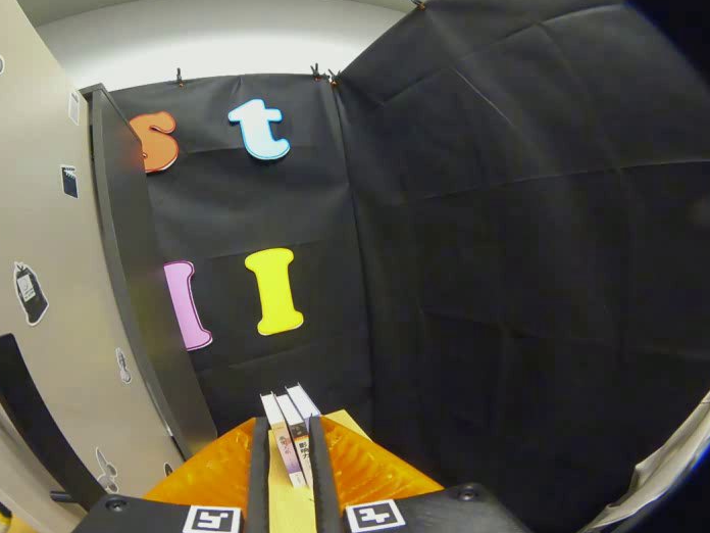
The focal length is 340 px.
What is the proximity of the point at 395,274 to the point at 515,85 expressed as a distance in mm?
750

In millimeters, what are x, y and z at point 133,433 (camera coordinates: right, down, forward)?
(-224, 207, 246)

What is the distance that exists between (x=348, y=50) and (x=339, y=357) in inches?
62.17

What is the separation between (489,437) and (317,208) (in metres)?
1.000

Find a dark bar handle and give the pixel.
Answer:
(29, 414)

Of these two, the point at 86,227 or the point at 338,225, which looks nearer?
the point at 86,227

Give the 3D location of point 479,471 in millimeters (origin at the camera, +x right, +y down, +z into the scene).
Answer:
(423, 673, 755)

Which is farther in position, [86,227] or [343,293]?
[343,293]

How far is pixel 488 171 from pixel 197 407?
0.876 m

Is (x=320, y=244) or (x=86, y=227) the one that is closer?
(x=86, y=227)

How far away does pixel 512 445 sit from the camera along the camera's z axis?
26.56 inches

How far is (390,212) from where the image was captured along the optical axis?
3.467ft

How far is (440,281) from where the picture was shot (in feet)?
3.006

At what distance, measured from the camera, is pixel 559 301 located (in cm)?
59.5

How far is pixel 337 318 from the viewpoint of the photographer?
115.2cm

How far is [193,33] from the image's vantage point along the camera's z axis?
959 millimetres

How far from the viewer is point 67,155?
0.244 m

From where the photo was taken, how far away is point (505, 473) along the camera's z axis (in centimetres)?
67.3
